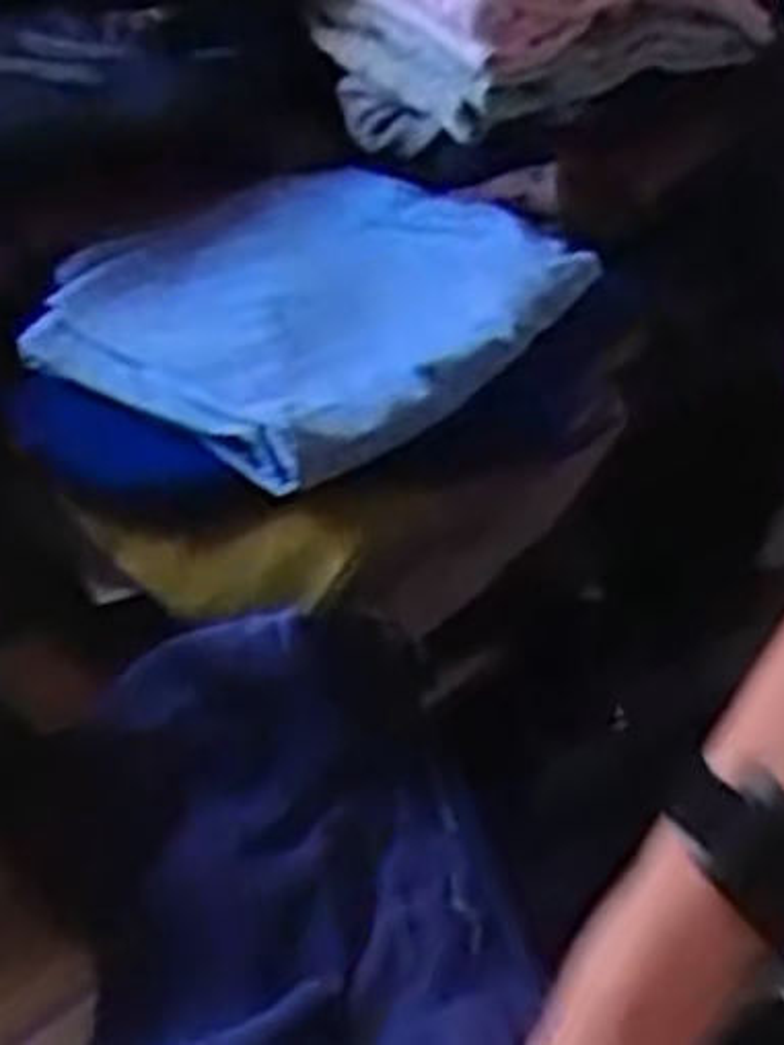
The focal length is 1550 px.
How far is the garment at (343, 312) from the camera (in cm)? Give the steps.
Edge pixels: (21, 354), (598, 260)
True span ≈ 33.5 cm
Span in pixels = sqrt((598 - 21)^2 + (354 - 260)^2) = 585 px
Distance = focal length * true span / span in pixels = 1550 * 33.5 / 585 = 88.8 cm
